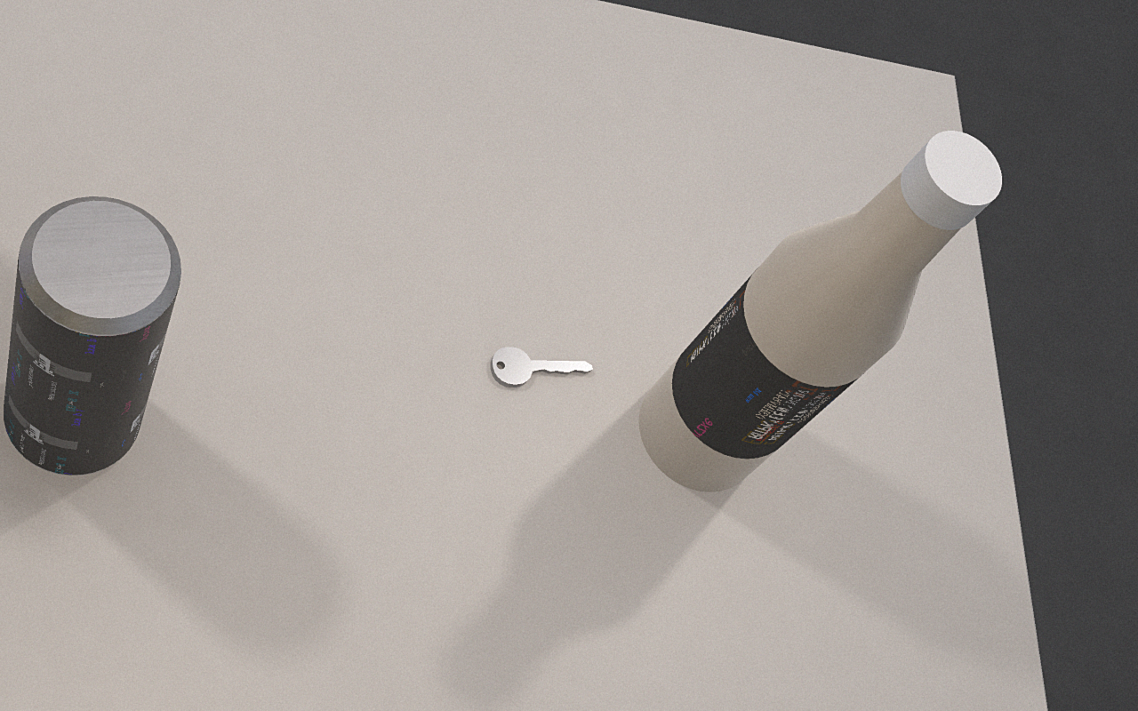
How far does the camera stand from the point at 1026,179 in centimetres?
190.9

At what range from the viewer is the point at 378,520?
0.692 metres

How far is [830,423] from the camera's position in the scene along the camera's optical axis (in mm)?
790

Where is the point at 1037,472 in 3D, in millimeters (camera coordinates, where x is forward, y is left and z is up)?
(1727, -488, -122)

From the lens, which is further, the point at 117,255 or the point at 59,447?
the point at 59,447

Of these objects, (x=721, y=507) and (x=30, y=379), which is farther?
(x=721, y=507)

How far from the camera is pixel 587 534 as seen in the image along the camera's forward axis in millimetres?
721

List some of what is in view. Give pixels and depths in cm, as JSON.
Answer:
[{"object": "can", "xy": [87, 331], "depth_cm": 54.5}, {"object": "key", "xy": [524, 367], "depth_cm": 74.3}]

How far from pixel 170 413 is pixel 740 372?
0.234 meters

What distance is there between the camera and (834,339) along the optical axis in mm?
627

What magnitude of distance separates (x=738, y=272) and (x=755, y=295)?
6.43 inches

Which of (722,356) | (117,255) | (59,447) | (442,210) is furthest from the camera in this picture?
(442,210)

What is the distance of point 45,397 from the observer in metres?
0.595

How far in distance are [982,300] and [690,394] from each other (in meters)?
0.226

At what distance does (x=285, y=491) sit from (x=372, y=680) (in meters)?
0.086

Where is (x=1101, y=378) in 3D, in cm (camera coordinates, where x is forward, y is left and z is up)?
(181.3, -58.3, -2.5)

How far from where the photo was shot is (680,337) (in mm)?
783

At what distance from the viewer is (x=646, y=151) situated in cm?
82.5
